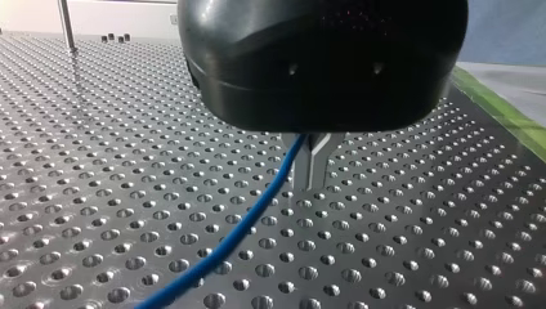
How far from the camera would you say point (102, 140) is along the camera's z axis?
0.996 ft

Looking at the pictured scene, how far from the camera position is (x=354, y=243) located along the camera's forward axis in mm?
202

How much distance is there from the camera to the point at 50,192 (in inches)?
9.19

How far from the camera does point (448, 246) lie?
0.20 metres

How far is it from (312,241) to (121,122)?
21.8 centimetres

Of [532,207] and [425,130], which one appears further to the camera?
[425,130]

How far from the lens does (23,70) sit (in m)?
0.48

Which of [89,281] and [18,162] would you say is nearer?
[89,281]

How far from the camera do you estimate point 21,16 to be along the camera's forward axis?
1.13 m

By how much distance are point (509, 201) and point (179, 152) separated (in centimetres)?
22.6

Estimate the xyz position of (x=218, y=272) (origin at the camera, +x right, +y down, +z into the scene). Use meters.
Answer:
(-0.027, 0.049, 0.180)

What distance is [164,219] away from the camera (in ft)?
0.70

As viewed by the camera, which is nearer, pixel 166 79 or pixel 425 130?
pixel 425 130

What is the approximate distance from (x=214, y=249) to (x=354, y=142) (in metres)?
0.17

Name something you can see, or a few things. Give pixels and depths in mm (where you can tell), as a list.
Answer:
- black housing (322,58)
- perforated table (129,160): 276 mm
- blue cable (238,228)

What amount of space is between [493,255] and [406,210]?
5.3cm

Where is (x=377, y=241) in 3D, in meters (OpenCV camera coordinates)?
(0.053, 0.039, 0.206)

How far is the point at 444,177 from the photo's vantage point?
27.6cm
